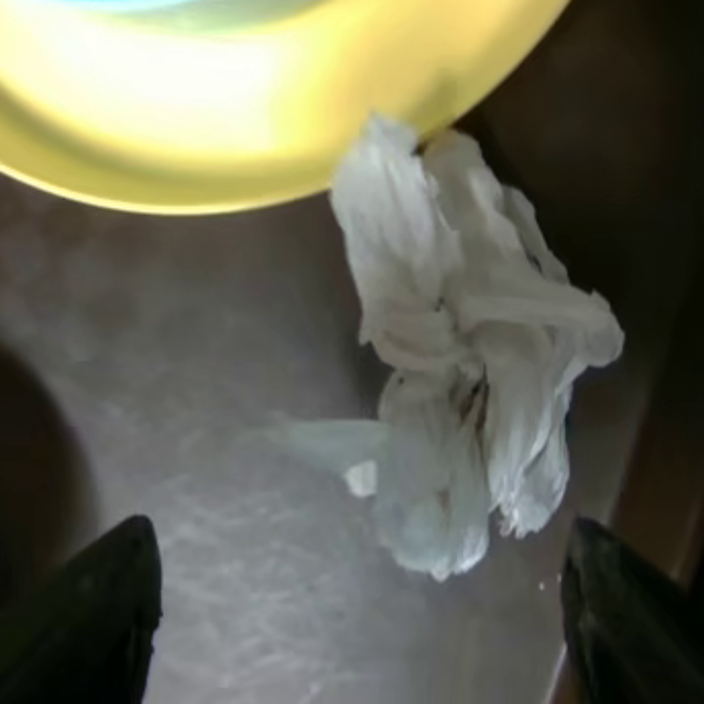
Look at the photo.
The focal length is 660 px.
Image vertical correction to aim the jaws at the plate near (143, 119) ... up
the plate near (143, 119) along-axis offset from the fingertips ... 9 centimetres
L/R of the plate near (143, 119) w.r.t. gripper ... left
